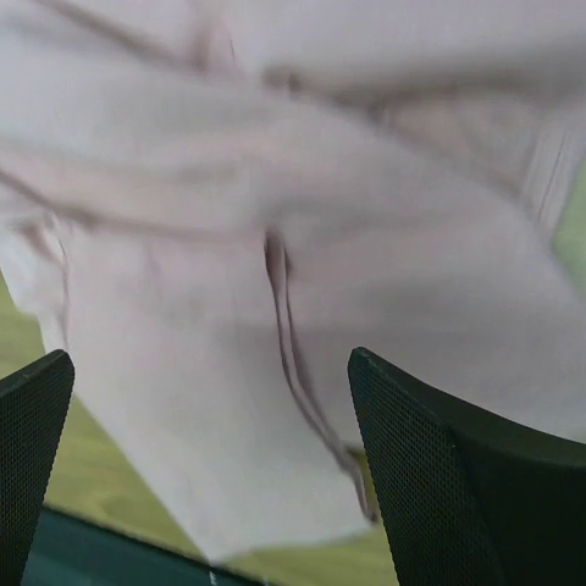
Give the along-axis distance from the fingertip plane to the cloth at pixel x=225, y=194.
Close to 0.096 m.
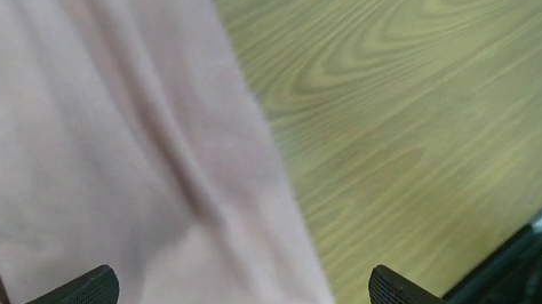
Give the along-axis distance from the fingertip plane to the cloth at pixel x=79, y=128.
Close to 0.060 m.
